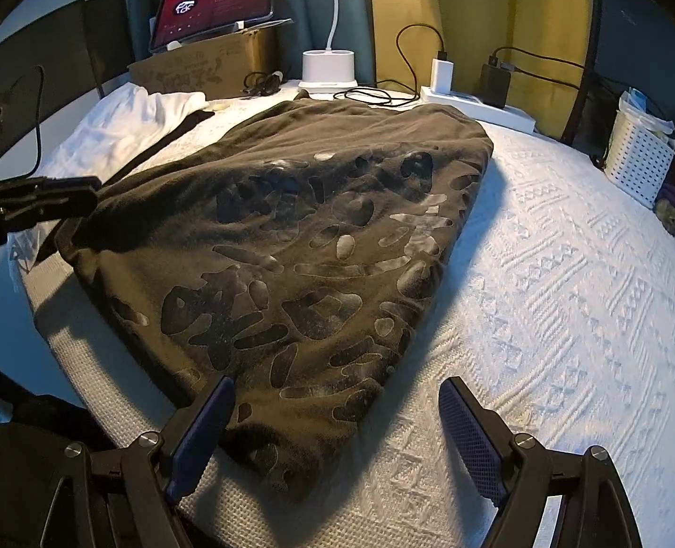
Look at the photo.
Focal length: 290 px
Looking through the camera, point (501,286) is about 15.8 cm away.
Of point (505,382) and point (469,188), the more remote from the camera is point (469,188).
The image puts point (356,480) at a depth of 9.3 cm.
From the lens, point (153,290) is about 14.1 cm away.
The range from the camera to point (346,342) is 12.2 cm.
